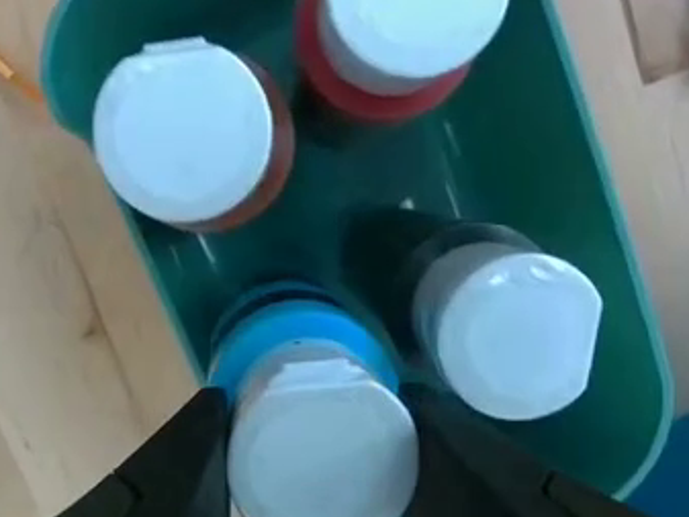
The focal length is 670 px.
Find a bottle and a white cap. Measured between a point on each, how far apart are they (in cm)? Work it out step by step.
Bottle: at (324, 436), depth ≈ 9.0 cm
White cap: at (182, 113), depth ≈ 9.8 cm
Gap across the image ≈ 5.0 cm
Depth gap = 9.8 - 9.0 = 0.8 cm
Straight-line distance = √(gap across the image² + depth gap²) = √(5.0² + 0.8²) = 5.1 cm
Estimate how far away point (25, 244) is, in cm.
20.3
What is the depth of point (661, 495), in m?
0.171
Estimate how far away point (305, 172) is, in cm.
19.6
